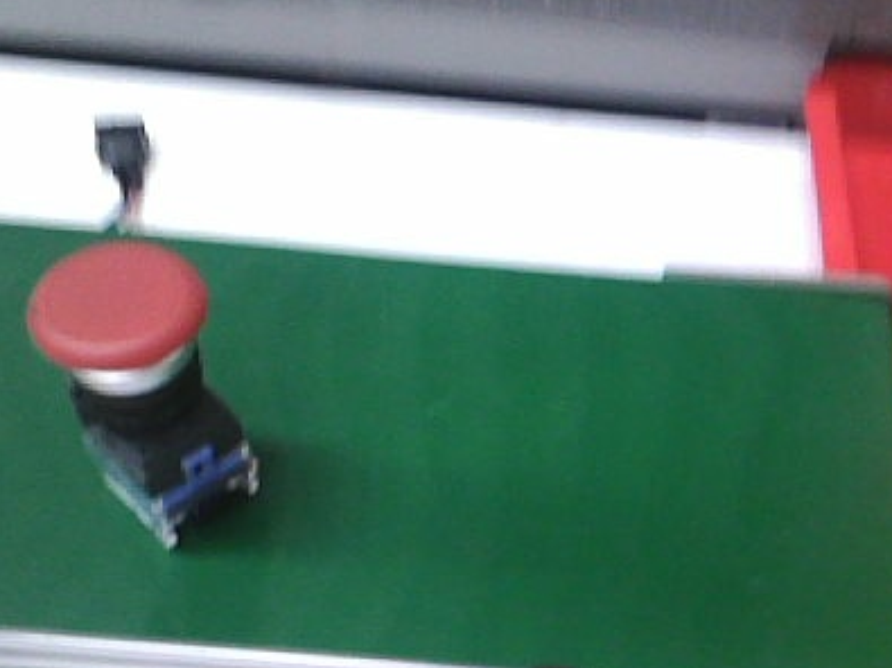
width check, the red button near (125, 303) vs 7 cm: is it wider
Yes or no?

No

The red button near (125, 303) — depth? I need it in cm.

24.9 cm

